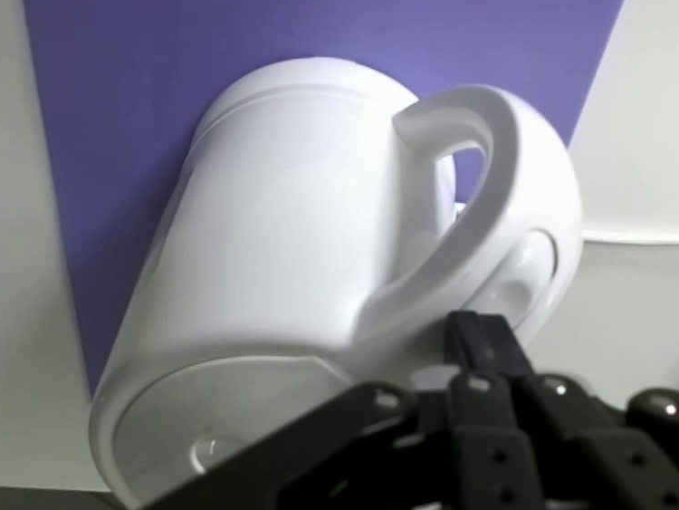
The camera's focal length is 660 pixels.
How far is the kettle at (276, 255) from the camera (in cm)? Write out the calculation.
Physical size ≈ 14.5 cm
Edges: (122, 320), (559, 137)
Size in the image = √((559 - 122)² + (320 - 137)²) = 474 px
Distance from the camera = focal length · physical size / size in the image = 660 · 14.5 / 474 = 20.2 cm
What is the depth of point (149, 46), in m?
0.304
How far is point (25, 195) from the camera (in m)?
0.359
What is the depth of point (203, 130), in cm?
30.6
